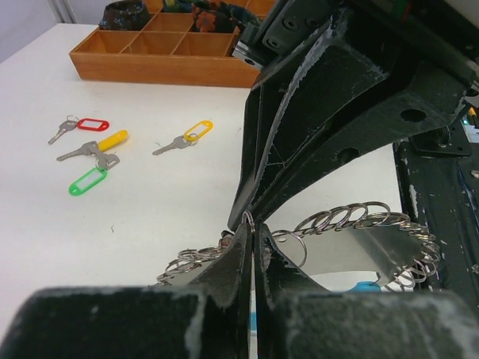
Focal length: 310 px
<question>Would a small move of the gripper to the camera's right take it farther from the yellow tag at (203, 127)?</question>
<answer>Yes</answer>
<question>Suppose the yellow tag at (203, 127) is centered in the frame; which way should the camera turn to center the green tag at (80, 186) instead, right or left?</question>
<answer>Left</answer>
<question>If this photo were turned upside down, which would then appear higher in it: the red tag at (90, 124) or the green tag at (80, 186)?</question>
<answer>The green tag</answer>
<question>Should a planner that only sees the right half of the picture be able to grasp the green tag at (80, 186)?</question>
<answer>No</answer>
